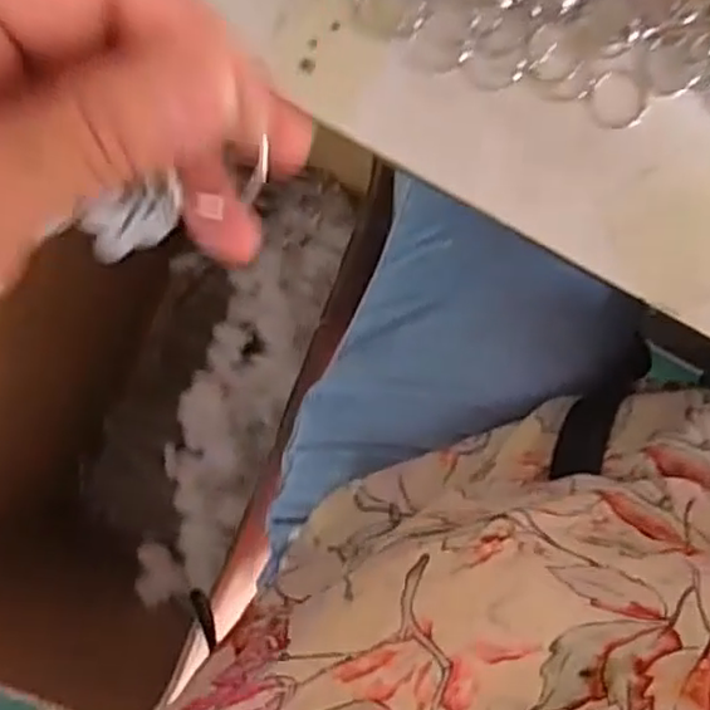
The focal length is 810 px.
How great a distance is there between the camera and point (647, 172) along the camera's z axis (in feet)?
1.157

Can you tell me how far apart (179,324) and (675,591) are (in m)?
0.929

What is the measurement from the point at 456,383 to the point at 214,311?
27.80 inches

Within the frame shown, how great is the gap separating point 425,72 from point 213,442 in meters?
0.663

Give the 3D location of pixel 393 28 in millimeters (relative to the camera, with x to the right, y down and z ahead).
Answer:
(19, -140, 366)

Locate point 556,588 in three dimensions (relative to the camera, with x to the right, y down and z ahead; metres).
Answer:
(0.056, 0.065, 0.215)

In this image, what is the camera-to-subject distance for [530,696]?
190 mm

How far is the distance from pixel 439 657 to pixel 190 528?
780 millimetres

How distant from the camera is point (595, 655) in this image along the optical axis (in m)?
0.198

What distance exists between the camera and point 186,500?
3.103ft

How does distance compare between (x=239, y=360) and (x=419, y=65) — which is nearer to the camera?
(x=419, y=65)

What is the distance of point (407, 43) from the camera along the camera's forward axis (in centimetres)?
36.1

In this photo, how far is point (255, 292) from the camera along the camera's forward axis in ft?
3.136

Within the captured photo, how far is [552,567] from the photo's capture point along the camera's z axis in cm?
22.3

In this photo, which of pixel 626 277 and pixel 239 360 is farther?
pixel 239 360

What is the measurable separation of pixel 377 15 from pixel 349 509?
228mm

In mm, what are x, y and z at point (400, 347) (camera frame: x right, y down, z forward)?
(25, -3, 429)

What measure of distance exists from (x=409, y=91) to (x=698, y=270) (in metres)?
0.149

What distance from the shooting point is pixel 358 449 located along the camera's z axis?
43.4 cm

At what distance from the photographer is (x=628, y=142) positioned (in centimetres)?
35.3
